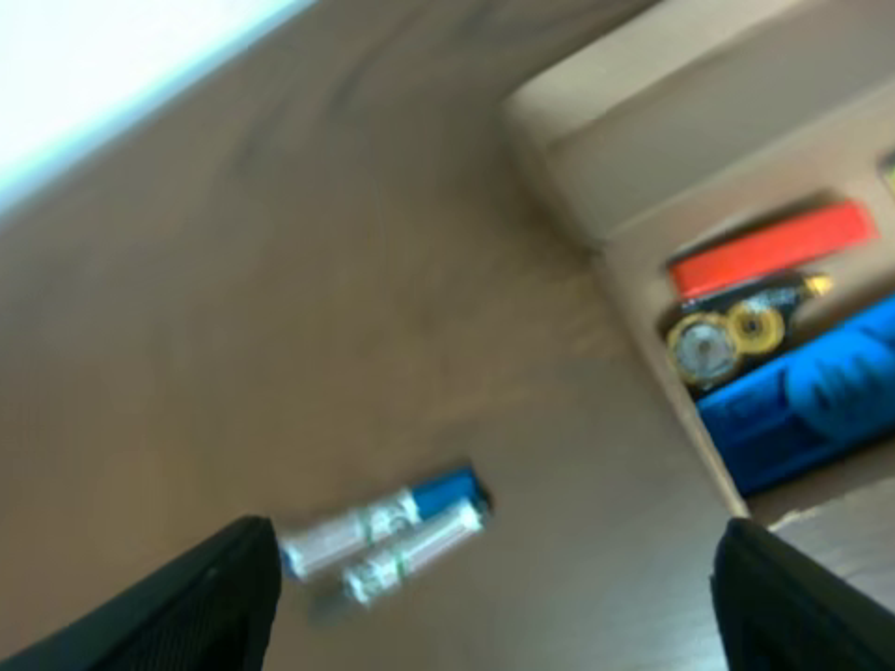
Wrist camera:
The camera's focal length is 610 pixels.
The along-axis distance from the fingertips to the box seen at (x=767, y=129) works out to 211 mm.
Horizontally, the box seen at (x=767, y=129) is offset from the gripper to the right.
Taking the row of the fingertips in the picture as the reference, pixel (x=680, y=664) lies below it.
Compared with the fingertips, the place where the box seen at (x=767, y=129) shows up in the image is higher.
